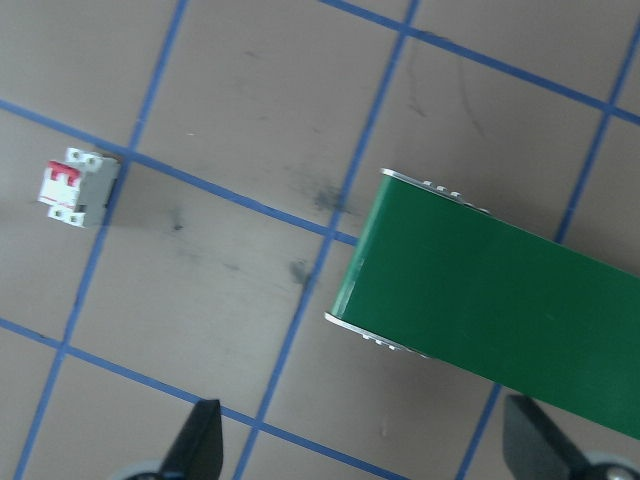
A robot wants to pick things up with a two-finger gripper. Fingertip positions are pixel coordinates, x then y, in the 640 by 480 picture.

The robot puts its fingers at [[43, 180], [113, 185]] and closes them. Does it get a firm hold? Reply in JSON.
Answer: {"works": true}

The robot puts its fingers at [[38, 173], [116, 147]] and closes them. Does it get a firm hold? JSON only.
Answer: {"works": false, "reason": "slips"}

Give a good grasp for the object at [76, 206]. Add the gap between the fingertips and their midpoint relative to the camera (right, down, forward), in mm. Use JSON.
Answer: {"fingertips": [[40, 184], [108, 203]], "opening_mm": 75, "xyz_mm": [-267, -46, 490]}

